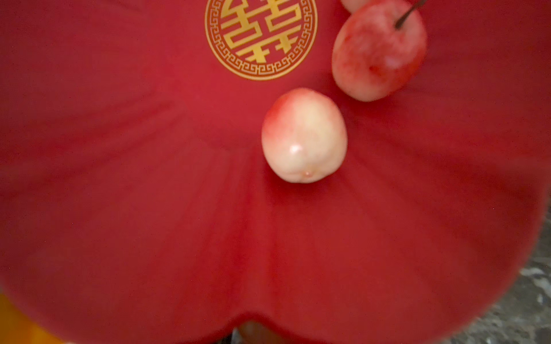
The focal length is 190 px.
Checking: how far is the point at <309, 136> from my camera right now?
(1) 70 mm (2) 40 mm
(1) 70 mm
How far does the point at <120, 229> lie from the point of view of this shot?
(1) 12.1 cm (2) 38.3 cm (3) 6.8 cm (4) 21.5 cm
(3) 6.8 cm
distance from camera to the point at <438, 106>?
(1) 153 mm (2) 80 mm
(2) 80 mm
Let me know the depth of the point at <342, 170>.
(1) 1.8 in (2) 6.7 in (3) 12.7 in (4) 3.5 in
(4) 3.5 in
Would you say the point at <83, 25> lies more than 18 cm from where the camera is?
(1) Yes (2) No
(2) No
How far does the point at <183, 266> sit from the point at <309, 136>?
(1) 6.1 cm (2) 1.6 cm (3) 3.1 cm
(1) 6.1 cm
